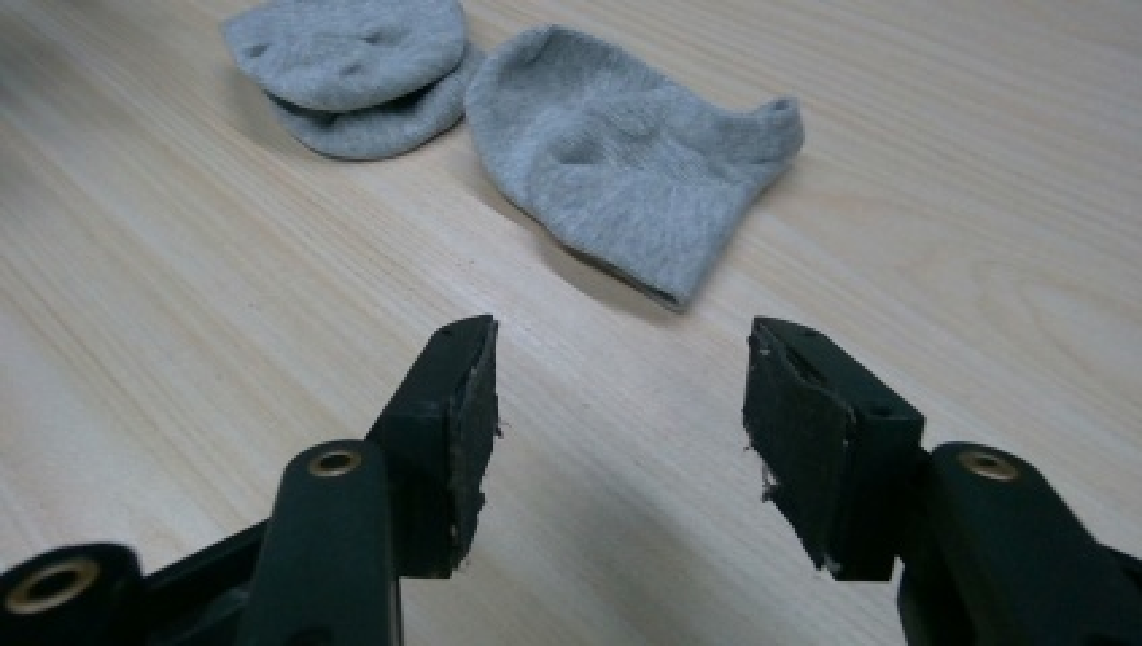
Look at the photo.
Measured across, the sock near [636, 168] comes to 90 millimetres.
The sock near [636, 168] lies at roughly 179 millimetres from the camera.
